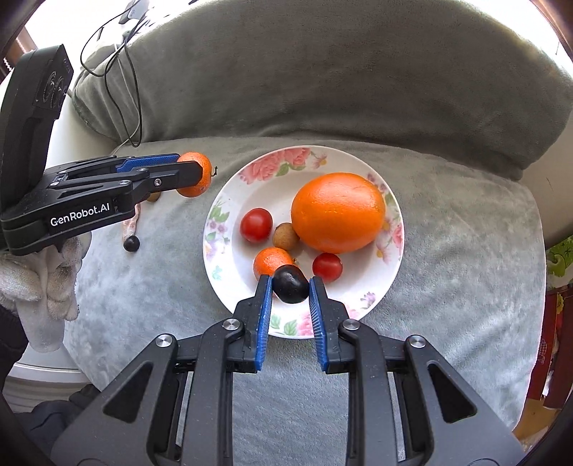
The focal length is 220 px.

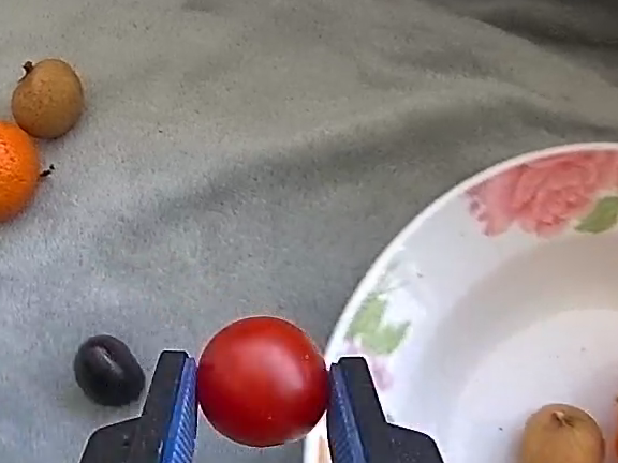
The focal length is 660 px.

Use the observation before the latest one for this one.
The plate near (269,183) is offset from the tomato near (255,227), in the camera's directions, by 10 millimeters right, 45 millimeters up and 29 millimeters forward.
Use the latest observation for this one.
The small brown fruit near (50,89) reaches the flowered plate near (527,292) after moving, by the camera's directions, 157 millimeters right, 69 millimeters down and 45 millimeters back.
